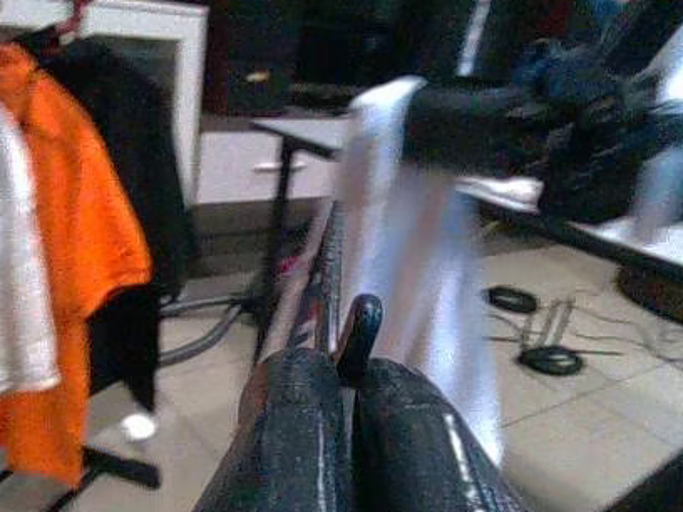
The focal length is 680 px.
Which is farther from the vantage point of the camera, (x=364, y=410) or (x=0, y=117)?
(x=0, y=117)

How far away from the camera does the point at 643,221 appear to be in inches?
9.25

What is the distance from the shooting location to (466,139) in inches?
10.05

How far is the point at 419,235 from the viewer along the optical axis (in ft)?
0.927

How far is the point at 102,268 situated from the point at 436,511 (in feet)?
3.042

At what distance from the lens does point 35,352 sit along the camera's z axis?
0.840 m

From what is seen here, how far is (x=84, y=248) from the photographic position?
0.894 metres

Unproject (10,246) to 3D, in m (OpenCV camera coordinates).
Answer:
(-0.414, -0.012, 0.815)

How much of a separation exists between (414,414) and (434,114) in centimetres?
20.2

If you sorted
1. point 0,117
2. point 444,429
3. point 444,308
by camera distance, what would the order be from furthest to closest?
point 0,117 > point 444,308 > point 444,429

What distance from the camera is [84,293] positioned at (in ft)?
2.974

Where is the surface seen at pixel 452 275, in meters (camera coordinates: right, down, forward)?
(0.046, 0.008, 0.283)

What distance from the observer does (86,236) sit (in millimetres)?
893

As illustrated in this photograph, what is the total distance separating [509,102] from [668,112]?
49mm

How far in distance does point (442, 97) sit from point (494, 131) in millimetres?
27

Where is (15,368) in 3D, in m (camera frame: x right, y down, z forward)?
(-0.422, 0.146, 0.834)

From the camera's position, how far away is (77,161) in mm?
873

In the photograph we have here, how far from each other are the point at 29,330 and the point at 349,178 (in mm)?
698

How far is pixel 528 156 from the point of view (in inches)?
9.48

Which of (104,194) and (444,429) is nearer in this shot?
(444,429)

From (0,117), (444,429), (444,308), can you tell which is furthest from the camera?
(0,117)

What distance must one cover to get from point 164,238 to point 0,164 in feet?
1.046
